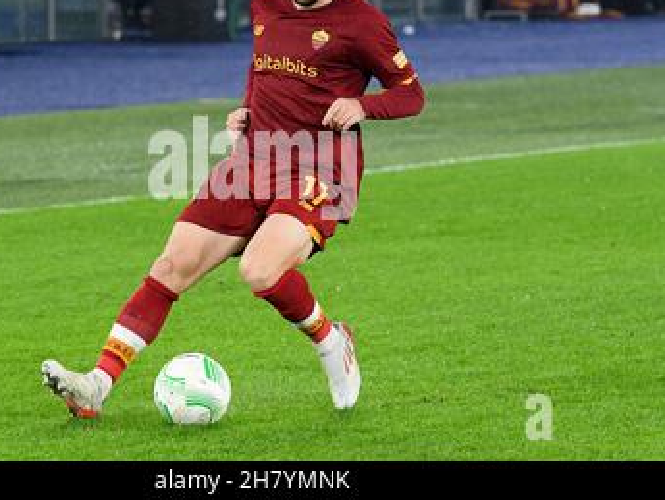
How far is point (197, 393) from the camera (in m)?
10.750
